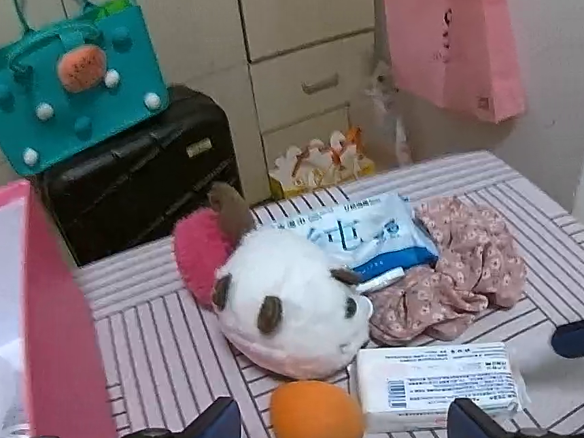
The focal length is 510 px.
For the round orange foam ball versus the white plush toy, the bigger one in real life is the white plush toy.
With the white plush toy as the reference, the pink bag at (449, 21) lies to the right in the picture.
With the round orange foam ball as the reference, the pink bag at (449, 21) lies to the right in the picture.
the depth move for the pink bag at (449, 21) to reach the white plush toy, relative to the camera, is closer
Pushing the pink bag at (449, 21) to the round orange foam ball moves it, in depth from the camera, closer
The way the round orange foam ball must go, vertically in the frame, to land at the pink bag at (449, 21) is up.
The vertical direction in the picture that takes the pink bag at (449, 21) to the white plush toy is down.
